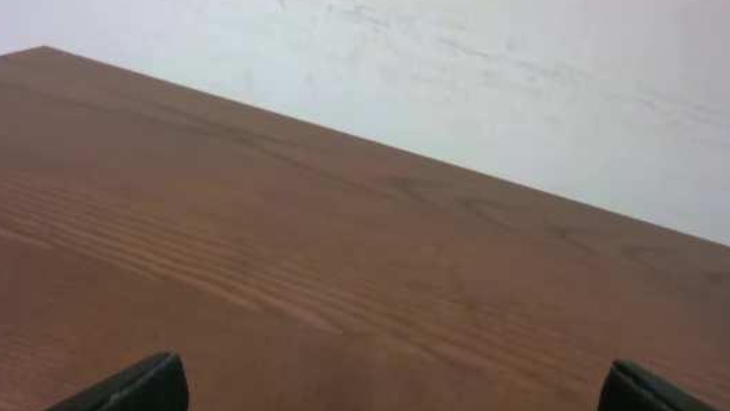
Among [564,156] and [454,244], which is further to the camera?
[564,156]

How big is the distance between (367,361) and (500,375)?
99 mm

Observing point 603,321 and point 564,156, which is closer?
point 603,321

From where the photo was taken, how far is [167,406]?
0.09 metres

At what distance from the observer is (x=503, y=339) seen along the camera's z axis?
1.148ft

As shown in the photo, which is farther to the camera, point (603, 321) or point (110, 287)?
point (603, 321)

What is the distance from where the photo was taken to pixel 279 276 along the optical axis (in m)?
0.36

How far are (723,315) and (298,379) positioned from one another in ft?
1.48

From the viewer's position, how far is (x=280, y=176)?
493 mm

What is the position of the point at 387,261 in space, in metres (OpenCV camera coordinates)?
(0.021, 0.050, 0.407)

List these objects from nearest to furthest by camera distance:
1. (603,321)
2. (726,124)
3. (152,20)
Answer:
(603,321), (726,124), (152,20)

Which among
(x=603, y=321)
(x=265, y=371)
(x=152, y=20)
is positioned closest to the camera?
(x=265, y=371)

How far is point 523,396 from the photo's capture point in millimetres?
306

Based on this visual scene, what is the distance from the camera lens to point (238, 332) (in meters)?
0.31

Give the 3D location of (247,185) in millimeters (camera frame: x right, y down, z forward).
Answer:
(-118, -19, 463)

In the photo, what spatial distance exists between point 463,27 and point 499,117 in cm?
12.4

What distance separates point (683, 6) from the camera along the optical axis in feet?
1.64

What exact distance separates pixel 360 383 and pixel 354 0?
459mm

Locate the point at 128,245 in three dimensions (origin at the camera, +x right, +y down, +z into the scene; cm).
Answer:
(-18.0, 3.1, 35.5)

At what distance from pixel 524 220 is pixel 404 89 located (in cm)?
23.1

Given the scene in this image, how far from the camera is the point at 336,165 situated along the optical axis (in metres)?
0.55

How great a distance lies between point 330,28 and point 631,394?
1.890 ft

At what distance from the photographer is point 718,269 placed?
20.84 inches
